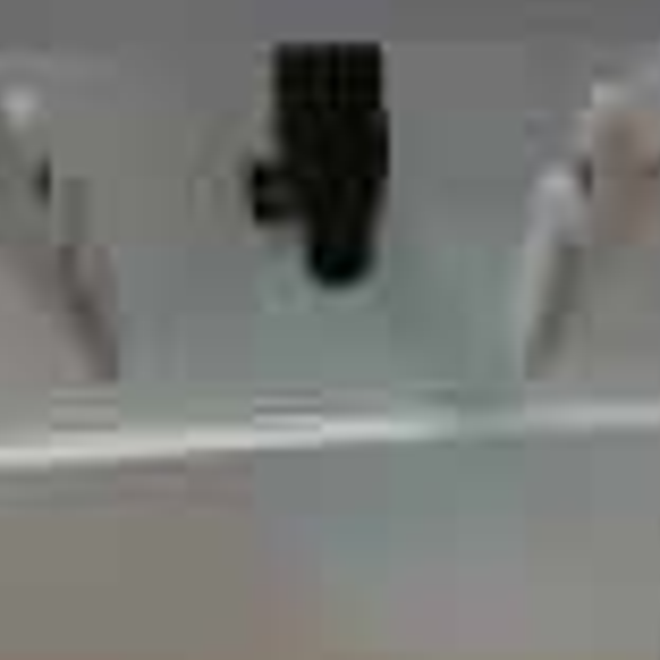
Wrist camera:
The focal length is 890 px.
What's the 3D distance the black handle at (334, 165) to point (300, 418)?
~155 millimeters
